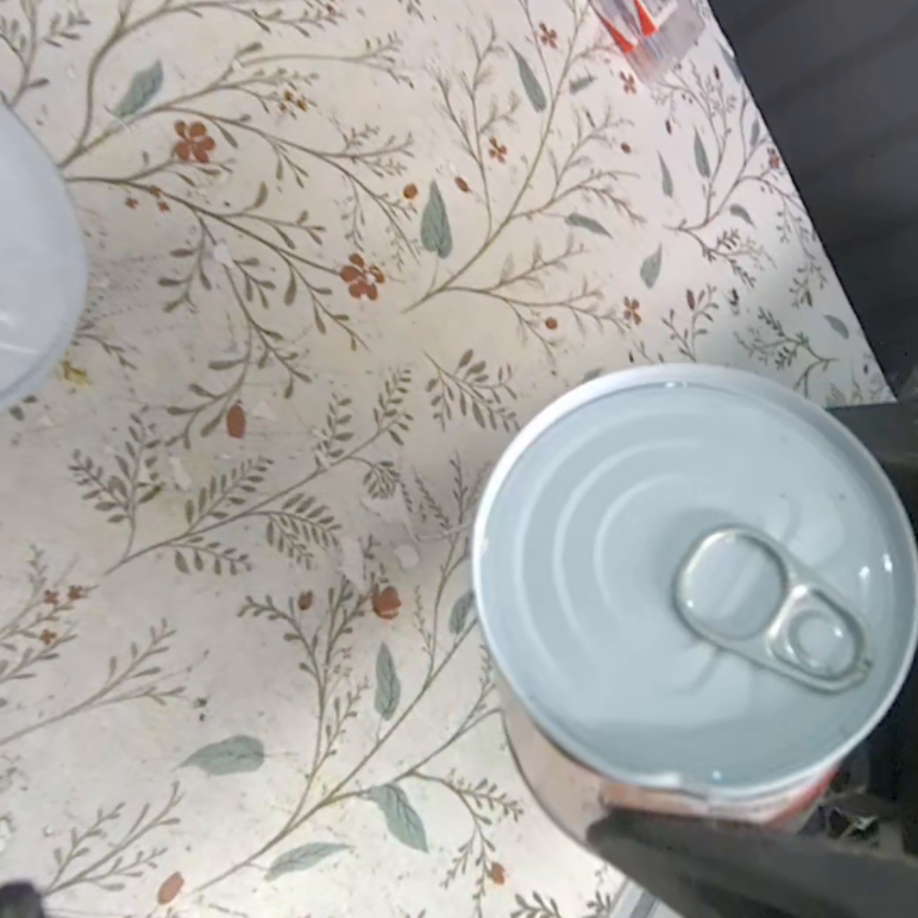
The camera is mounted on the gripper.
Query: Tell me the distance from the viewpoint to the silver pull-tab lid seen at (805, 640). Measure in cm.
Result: About 15.3 cm.
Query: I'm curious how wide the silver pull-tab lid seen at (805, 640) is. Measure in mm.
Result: I'd say 18 mm.
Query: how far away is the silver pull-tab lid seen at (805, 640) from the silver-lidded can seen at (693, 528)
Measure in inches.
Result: Somewhere around 1.0 in.
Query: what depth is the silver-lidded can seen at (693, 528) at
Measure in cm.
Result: It's about 16.4 cm away.
